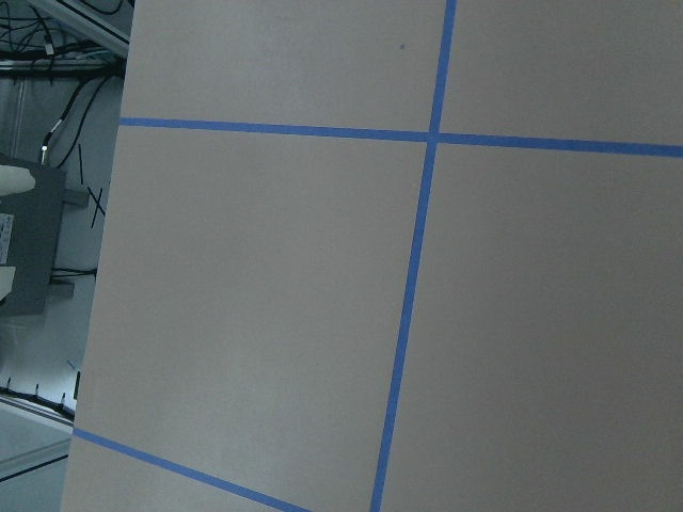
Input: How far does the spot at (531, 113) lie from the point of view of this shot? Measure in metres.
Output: 0.465m
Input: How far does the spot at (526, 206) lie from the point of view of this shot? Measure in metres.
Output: 0.463m
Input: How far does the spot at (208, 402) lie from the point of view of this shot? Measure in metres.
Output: 0.569m
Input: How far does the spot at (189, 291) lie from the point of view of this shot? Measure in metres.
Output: 0.585m
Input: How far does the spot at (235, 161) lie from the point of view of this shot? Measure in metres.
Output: 0.571m
